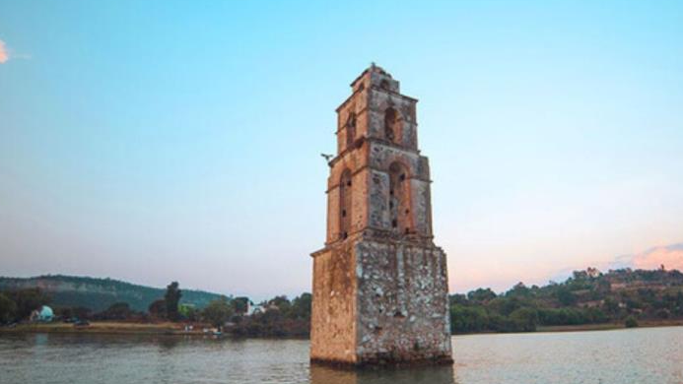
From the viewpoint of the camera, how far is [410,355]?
1854cm

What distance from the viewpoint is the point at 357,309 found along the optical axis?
1767 cm

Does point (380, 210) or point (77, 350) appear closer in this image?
point (380, 210)

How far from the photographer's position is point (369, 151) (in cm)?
2065

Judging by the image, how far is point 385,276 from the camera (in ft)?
61.6

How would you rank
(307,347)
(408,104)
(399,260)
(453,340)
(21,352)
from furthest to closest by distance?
(453,340)
(307,347)
(21,352)
(408,104)
(399,260)

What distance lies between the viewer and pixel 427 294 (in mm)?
19546

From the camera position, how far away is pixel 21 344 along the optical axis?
134ft

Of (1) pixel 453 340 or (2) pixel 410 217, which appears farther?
(1) pixel 453 340

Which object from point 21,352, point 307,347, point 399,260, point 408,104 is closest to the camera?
point 399,260

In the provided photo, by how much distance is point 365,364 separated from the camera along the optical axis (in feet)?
57.2

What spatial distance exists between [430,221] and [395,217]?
1734mm

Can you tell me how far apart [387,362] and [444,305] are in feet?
13.2

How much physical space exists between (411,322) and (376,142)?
8.58m

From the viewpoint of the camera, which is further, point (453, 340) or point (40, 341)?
point (453, 340)

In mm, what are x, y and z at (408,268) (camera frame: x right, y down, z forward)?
(3102, 3479, 19451)

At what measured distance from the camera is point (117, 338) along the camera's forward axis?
187ft

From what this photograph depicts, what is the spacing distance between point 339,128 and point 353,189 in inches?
188

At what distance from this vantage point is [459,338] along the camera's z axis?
72.3 meters

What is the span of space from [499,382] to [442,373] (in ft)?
8.23

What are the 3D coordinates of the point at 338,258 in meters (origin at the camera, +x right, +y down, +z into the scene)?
(-0.07, 3.08, 19.92)

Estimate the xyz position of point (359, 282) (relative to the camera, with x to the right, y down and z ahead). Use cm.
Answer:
(80, 379, 1806)

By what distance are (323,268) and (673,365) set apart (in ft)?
58.4
